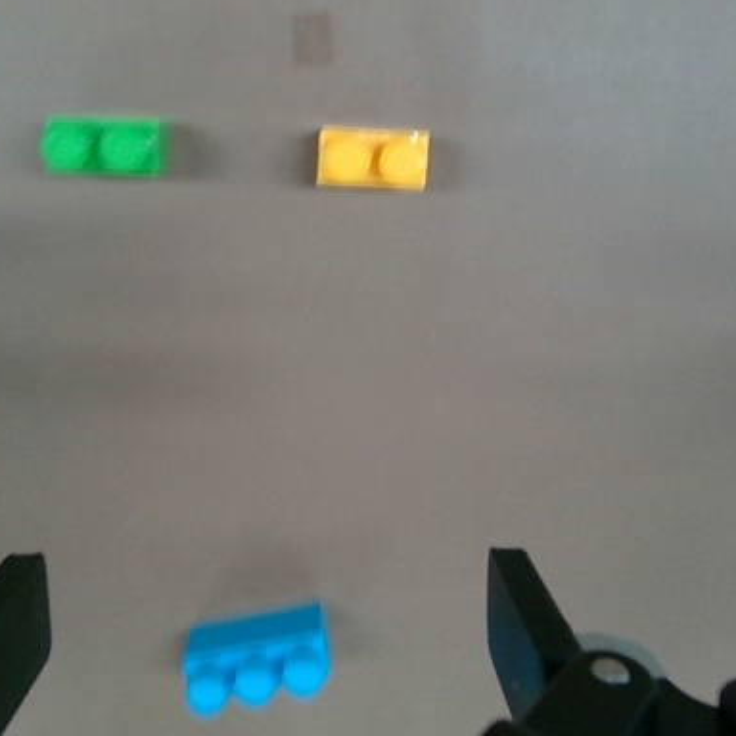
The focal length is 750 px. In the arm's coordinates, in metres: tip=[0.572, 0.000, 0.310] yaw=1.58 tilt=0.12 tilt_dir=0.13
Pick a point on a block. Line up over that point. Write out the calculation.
Block: pixel (250, 654)
Where the gripper would land: (294, 279)
Error right in the image: about -0.035 m
Error up in the image: about -0.244 m
Image right, in the arm's axes = (cos(yaw), sin(yaw)) = (cos(1.58), sin(1.58)) = (-0.009, 1.000)
Image up, in the arm's axes = (-sin(yaw), cos(yaw)) = (-1.000, -0.009)
Move = error right * image right + error up * image up = -0.035 * (-0.009, 1.000) + (-0.244) * (-1.000, -0.009) = (0.244, -0.033) m
New position = tip + move = (0.572, 0.000) + (0.244, -0.033) = (0.816, -0.033) m
Distance to move = sqrt(0.244^2 + (-0.033)^2) = 0.246 m
Lined up before the move (within 0.02 m)? 0.246 >= 0.02, so no
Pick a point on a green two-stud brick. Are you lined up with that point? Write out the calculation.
Green two-stud brick: pixel (92, 146)
Where the gripper would land: (294, 279)
Error right in the image: about -0.108 m
Error up in the image: about 0.087 m
Image right, in the arm's axes = (cos(yaw), sin(yaw)) = (cos(1.58), sin(1.58)) = (-0.009, 1.000)
Image up, in the arm's axes = (-sin(yaw), cos(yaw)) = (-1.000, -0.009)
Move = error right * image right + error up * image up = -0.108 * (-0.009, 1.000) + 0.087 * (-1.000, -0.009) = (-0.086, -0.109) m
New position = tip + move = (0.572, 0.000) + (-0.086, -0.109) = (0.486, -0.109) m
Distance to move = sqrt((-0.086)^2 + (-0.109)^2) = 0.139 m
Lined up (within 0.02 m)? 0.139 >= 0.02, so no
